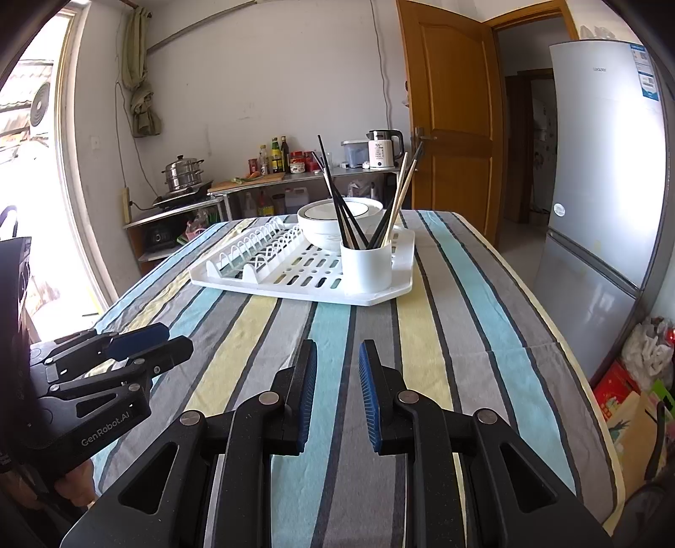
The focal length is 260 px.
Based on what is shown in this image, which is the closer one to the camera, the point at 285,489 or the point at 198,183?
the point at 285,489

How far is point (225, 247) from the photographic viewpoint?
0.533m

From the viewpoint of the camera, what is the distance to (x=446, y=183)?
152.7cm

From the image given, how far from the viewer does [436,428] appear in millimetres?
62

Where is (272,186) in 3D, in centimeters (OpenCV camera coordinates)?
(-42.6, -65.1, 164.5)

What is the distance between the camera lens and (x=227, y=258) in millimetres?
453

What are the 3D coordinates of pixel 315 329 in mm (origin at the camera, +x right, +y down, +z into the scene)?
(-24, 54, 302)

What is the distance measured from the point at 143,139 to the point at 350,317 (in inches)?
83.92

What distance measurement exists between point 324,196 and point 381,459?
1807 mm

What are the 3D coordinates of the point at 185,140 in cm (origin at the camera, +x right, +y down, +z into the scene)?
(-109.5, -103.8, 145.3)

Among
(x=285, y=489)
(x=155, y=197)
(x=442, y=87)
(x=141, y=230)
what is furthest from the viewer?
(x=155, y=197)

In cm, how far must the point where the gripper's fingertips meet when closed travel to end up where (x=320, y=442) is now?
10.5

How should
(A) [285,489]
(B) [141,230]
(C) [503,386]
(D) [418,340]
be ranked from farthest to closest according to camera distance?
(B) [141,230] > (D) [418,340] > (C) [503,386] > (A) [285,489]

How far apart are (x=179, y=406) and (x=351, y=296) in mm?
242

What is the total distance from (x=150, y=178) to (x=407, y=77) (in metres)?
1.933

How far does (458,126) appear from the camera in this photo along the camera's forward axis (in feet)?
4.366

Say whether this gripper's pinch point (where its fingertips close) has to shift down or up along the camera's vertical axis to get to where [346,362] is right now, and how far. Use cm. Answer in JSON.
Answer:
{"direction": "down", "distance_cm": 4.4}

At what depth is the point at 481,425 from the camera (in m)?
0.061

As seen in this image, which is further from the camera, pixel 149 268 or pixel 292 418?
pixel 149 268

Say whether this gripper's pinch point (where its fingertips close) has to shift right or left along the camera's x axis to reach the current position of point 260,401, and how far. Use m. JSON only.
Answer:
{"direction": "left", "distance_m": 0.025}

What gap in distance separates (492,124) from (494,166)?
0.322 meters

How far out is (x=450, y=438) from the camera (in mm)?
63

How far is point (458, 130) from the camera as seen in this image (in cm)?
134.4

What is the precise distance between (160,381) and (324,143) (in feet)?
5.818

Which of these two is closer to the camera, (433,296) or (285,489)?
(285,489)

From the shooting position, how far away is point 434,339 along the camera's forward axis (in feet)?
0.887

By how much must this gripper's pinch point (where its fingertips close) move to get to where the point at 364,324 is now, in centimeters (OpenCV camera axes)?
(3.3, 1.3, 17.3)
